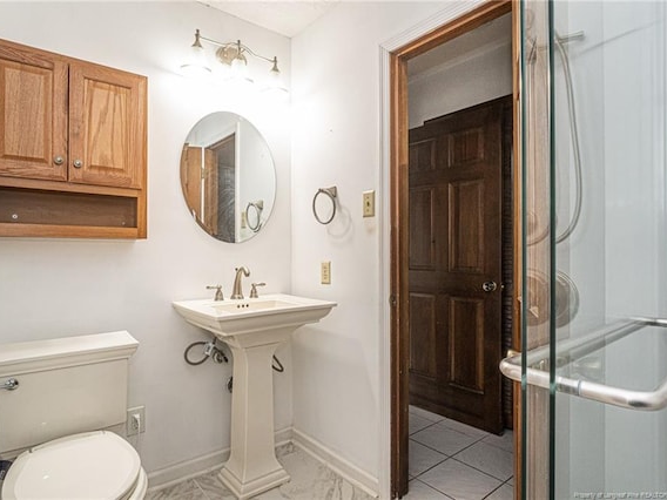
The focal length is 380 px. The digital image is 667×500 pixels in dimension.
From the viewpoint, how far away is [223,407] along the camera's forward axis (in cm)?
216

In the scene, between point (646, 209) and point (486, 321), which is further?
point (486, 321)

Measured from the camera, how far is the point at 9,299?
1.56m

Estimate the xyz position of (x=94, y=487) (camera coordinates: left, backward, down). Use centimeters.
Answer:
(73, -116, 73)

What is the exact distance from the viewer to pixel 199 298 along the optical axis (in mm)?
2088

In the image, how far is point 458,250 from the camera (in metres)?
2.73

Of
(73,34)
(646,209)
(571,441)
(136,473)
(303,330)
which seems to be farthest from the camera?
(303,330)

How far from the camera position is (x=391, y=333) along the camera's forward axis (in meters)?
1.88

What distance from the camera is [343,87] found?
210cm

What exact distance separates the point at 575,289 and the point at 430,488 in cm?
176

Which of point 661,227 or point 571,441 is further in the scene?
point 661,227

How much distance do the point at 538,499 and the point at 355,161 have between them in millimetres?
1678

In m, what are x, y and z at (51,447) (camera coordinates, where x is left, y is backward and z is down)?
(1.01, -1.35, 0.70)

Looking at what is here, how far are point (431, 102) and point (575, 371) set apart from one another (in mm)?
2838

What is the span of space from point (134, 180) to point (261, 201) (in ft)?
2.51

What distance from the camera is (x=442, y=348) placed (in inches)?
111

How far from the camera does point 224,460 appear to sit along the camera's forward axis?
2.12 m

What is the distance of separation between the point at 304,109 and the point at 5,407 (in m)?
2.02

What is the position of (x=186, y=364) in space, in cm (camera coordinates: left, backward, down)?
(79, -203, 61)

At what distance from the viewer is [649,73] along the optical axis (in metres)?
0.80

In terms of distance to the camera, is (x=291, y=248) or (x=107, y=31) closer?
(x=107, y=31)

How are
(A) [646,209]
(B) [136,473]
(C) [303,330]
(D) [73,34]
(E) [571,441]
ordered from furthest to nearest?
1. (C) [303,330]
2. (D) [73,34]
3. (B) [136,473]
4. (A) [646,209]
5. (E) [571,441]

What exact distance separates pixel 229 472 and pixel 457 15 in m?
2.38
